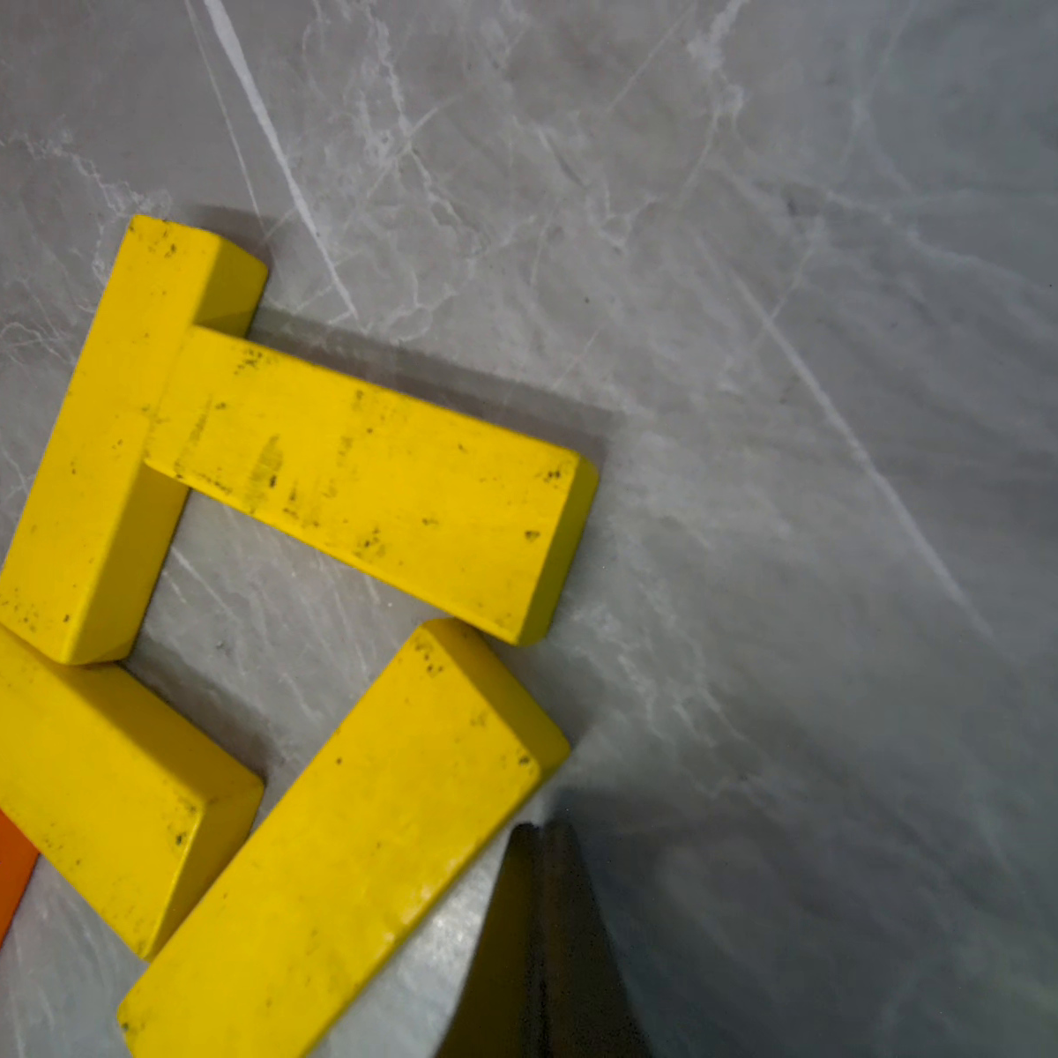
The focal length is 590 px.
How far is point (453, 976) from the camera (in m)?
0.103
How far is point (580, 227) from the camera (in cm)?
11.3
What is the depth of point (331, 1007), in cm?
9.5
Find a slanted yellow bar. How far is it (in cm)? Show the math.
Position in the image: (445, 747)
Edges: (270, 816), (410, 929)
Apparent size = √((410 − 270)² + (929 − 816)²) = 180 px
Actual size ≈ 3.0 cm
Distance from the camera = focal length × actual size / apparent size = 590 × 3.0 / 180 = 9.8 cm
